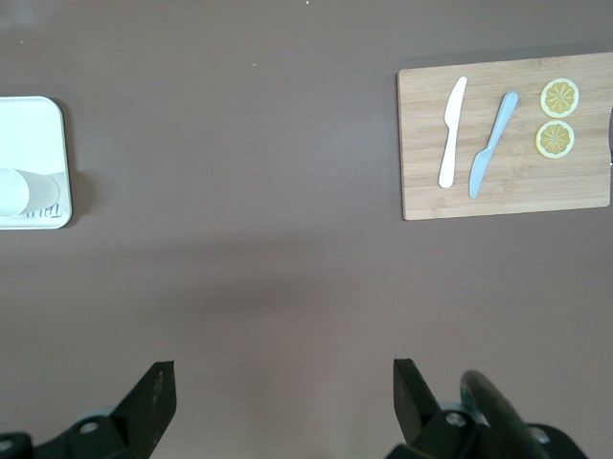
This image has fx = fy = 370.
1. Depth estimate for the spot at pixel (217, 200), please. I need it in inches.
around 24.7 in
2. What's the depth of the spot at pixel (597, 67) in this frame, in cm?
around 57.0 cm
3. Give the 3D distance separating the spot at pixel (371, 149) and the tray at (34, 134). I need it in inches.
around 22.2 in
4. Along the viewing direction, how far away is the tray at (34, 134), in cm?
around 61.6 cm
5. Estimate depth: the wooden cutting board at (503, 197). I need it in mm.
around 598 mm
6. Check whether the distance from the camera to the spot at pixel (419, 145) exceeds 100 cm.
no
